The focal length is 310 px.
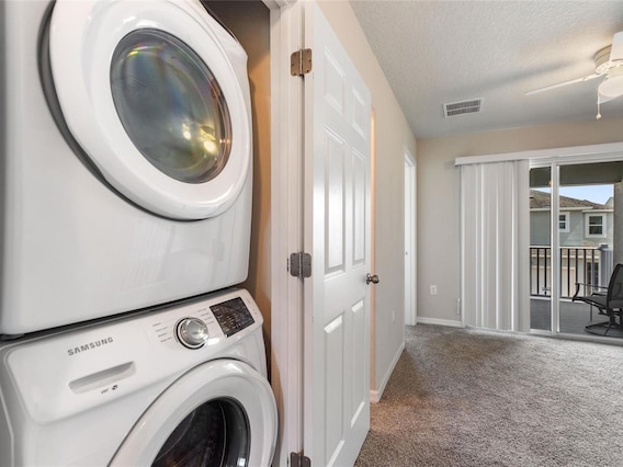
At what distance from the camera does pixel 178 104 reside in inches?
29.6

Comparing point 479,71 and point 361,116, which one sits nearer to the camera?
point 361,116

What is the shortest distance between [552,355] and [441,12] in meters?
3.02

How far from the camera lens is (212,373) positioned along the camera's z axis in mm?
711

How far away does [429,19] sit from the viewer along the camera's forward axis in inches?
70.6

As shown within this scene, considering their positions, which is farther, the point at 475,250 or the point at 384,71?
the point at 475,250

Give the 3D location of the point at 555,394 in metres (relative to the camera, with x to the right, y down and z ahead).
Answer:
(1.73, 1.14, 2.12)

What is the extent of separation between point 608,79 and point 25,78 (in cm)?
291

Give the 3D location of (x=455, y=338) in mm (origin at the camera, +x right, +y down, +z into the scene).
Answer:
(1566, 1133, 3284)

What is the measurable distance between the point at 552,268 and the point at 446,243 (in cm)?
113

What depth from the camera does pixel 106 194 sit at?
0.57m

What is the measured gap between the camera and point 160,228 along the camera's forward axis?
0.67 meters

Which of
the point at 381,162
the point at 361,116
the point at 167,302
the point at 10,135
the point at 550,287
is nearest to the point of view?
the point at 10,135

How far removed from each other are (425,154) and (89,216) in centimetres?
394

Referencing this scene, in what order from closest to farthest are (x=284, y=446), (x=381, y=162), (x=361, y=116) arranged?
(x=284, y=446) < (x=361, y=116) < (x=381, y=162)

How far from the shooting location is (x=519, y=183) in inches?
134

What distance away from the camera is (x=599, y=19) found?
5.66ft

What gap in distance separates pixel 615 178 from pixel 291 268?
159 inches

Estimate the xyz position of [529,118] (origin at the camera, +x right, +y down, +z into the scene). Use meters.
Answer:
(2.31, -1.22, 3.19)

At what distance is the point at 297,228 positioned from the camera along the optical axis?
1.06m

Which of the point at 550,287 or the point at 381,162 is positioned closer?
the point at 381,162

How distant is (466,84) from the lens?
2526mm

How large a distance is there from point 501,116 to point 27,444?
390cm
